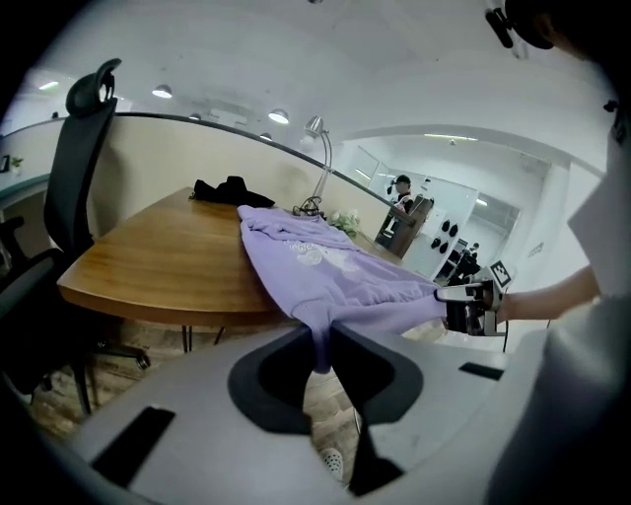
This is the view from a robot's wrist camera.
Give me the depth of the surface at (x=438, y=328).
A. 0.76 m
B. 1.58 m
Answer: B.
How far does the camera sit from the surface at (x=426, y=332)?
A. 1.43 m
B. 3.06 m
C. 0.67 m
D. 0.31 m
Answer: A.
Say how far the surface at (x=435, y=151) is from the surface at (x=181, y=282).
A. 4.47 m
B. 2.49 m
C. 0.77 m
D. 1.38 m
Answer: A.
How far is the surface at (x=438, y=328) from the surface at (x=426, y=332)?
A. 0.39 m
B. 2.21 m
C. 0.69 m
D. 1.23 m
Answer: A.
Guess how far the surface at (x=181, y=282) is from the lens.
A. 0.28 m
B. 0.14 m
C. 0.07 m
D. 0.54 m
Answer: B.
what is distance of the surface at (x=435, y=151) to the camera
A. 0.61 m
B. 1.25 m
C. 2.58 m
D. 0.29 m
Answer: C.
